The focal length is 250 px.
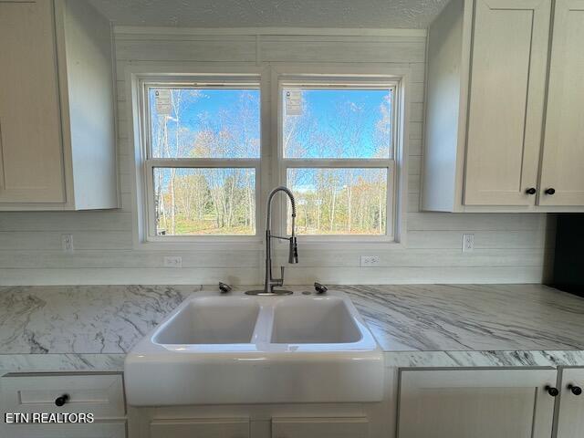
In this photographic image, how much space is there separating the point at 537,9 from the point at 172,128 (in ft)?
6.41

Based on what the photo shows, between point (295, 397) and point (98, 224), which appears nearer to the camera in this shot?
point (295, 397)

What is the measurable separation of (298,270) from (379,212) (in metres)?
0.63

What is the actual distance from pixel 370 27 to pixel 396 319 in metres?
1.56

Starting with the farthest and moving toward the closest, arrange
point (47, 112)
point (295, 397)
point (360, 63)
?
point (360, 63)
point (47, 112)
point (295, 397)

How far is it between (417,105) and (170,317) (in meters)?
1.73

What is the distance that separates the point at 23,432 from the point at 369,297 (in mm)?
1466

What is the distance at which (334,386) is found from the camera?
0.80 meters

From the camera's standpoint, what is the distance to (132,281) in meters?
1.54

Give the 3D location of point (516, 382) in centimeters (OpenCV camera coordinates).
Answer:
(79, 57, 89)

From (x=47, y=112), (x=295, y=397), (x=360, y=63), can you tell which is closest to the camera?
(x=295, y=397)

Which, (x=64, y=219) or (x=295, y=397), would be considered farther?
(x=64, y=219)

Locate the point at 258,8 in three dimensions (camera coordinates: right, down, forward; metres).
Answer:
(-0.17, -1.07, 1.29)

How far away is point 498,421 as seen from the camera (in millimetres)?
898

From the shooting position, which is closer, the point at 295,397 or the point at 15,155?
the point at 295,397

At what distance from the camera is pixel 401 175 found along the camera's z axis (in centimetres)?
154

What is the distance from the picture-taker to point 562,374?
895mm

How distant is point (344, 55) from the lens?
1.47m

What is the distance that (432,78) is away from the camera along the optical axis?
141 centimetres

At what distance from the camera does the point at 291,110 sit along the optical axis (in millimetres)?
1560

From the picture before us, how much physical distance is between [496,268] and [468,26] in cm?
134

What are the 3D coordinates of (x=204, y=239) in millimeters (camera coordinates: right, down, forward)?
(-543, 128, 1583)

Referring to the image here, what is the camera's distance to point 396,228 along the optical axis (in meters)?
1.59
